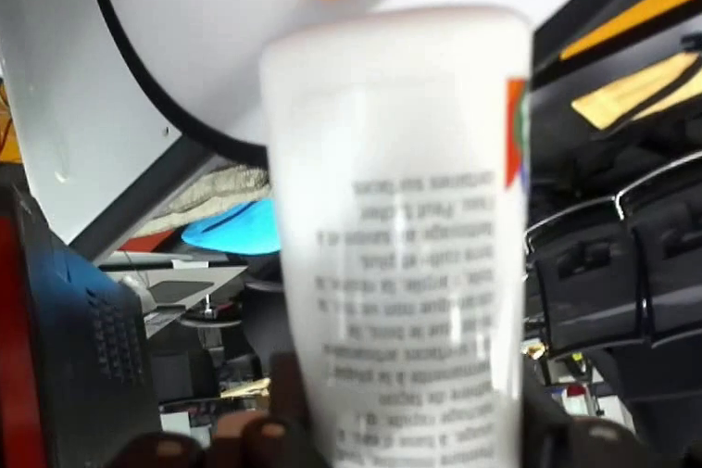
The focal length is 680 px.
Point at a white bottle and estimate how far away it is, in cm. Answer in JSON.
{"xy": [390, 86], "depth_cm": 11.3}
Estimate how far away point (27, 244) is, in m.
0.436
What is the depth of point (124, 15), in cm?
104.5
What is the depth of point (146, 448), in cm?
11.6
